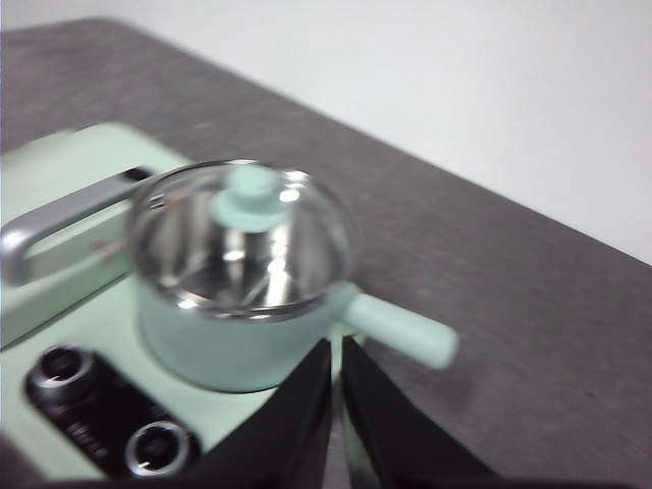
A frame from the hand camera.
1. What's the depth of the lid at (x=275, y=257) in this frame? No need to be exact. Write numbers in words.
Thirty-six centimetres.
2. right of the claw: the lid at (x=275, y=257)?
Nope.
